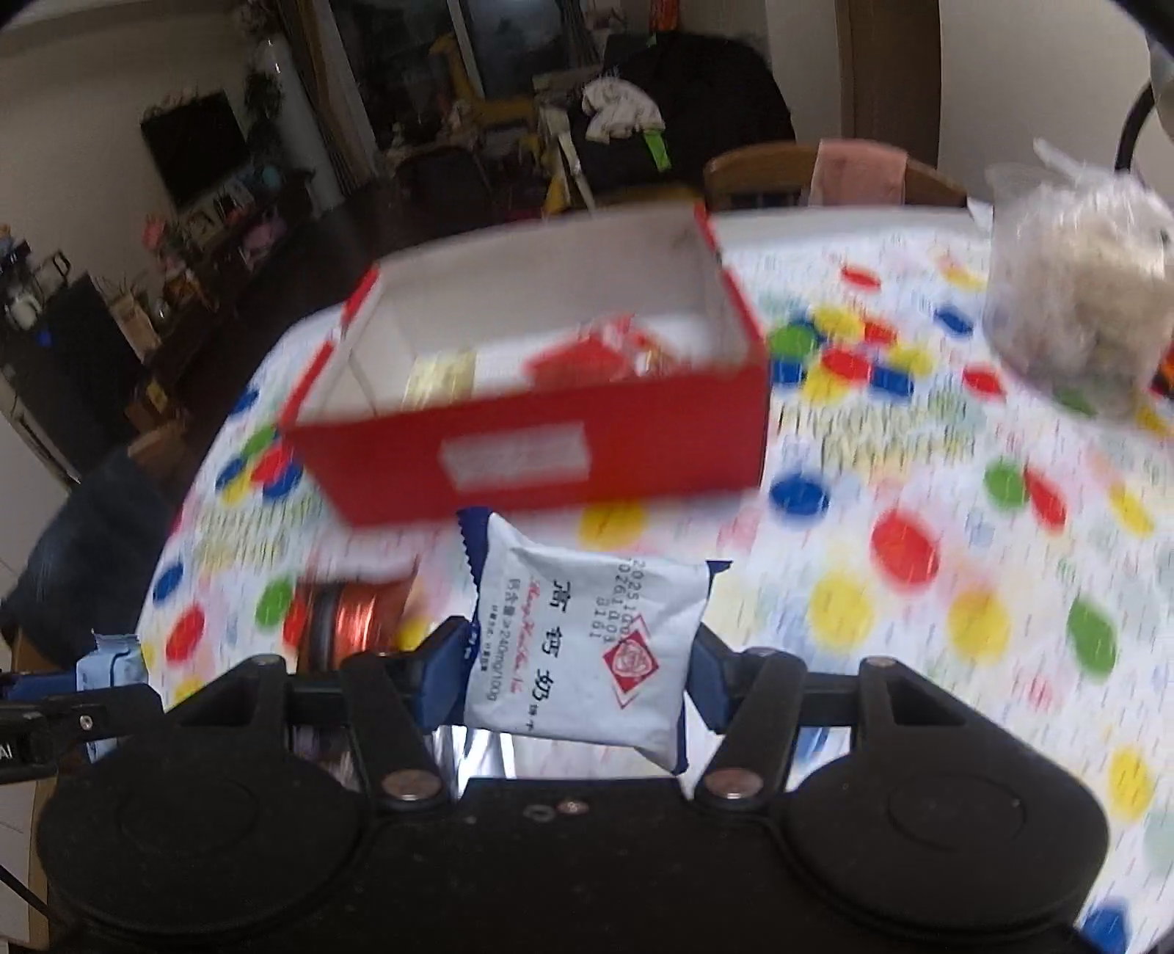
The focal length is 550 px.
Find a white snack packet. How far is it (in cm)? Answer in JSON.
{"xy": [587, 646], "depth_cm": 12.6}
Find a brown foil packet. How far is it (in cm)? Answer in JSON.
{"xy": [352, 613], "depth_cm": 26.4}
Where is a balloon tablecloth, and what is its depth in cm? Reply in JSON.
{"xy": [916, 558], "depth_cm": 27.0}
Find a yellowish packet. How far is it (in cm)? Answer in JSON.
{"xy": [440, 375], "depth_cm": 47.1}
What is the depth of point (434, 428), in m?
0.28
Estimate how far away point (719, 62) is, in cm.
142.3
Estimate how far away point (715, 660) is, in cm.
10.8
